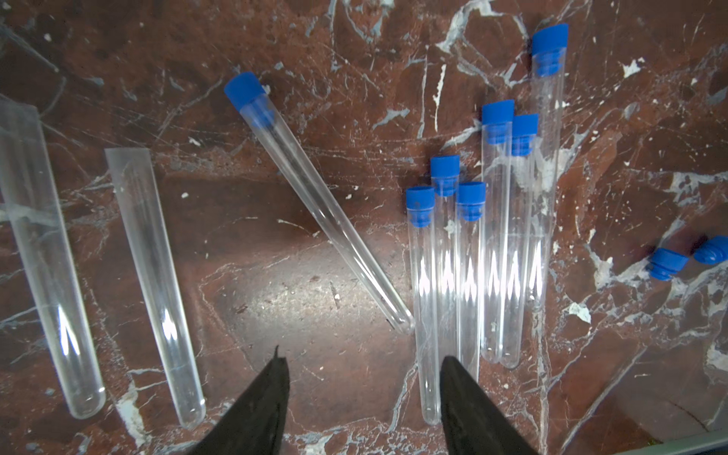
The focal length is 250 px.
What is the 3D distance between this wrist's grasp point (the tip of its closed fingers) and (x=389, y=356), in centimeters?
8.8

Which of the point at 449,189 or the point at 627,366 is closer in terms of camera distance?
the point at 449,189

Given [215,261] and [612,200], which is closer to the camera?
[215,261]

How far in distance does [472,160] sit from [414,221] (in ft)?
0.165

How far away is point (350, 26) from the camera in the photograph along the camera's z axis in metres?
0.126

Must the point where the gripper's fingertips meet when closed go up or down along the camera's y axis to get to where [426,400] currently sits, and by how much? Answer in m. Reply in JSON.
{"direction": "down", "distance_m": 0.069}

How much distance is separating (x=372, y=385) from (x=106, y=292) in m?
0.165

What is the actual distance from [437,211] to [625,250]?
0.157m

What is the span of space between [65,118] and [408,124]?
16.2 centimetres

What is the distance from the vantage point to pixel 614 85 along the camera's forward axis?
0.157 metres

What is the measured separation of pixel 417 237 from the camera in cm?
15.6

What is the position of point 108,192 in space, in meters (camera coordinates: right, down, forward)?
(-0.125, -0.016, 0.125)

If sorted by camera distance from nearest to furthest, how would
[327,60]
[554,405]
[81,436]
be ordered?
[327,60] → [81,436] → [554,405]

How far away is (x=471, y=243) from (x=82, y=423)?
0.254 m

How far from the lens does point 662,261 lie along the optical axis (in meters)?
0.186

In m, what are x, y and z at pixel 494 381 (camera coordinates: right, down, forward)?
(0.102, 0.112, 0.198)

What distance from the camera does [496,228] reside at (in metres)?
0.162

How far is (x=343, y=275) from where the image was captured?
155 mm

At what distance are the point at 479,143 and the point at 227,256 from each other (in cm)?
15.7

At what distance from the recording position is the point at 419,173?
14.9cm

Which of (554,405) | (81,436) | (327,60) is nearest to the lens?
(327,60)

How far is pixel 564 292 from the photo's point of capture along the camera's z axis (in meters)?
0.189

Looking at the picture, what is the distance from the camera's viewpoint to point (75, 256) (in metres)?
0.129

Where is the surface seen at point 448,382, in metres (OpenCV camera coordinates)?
(0.028, 0.047, 0.083)

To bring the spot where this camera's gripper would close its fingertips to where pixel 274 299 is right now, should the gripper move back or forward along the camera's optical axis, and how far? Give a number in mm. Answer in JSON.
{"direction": "forward", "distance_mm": 56}

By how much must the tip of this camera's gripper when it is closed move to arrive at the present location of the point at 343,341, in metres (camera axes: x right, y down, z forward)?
(-0.012, 0.020, 0.071)
